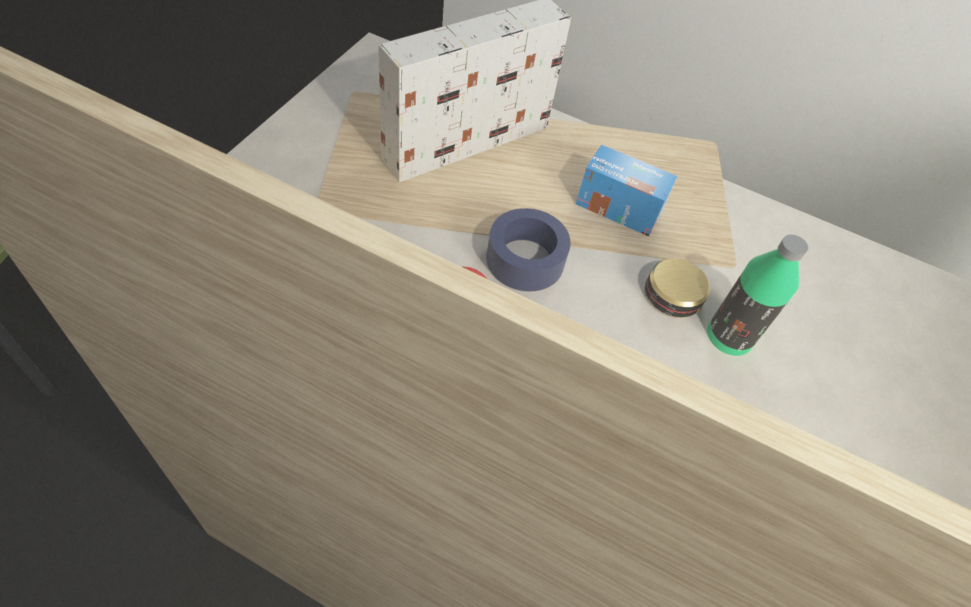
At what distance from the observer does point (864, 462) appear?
0.383 metres

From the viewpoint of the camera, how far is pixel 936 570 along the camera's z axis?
39.1 centimetres

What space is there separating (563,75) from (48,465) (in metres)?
1.538

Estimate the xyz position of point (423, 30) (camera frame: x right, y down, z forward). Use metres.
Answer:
(-0.259, -1.143, 2.902)

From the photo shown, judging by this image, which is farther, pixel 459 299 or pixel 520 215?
pixel 520 215

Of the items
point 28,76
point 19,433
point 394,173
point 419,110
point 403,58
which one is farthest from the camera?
point 19,433

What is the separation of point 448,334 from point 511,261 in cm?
48.0

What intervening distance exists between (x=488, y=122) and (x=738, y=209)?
42.2 cm

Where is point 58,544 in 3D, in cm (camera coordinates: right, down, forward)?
(-98.0, 55.3, 159.0)

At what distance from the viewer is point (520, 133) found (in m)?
1.141

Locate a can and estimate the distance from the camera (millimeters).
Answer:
(677,287), 952 millimeters

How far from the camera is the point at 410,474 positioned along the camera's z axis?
688mm

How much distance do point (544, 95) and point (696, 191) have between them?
29.0 cm

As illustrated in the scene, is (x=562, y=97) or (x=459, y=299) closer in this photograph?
(x=459, y=299)

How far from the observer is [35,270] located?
2.612 feet

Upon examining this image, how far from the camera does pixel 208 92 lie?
2.540m

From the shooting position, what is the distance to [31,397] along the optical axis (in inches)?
70.47

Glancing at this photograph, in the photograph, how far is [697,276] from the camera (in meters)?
0.968
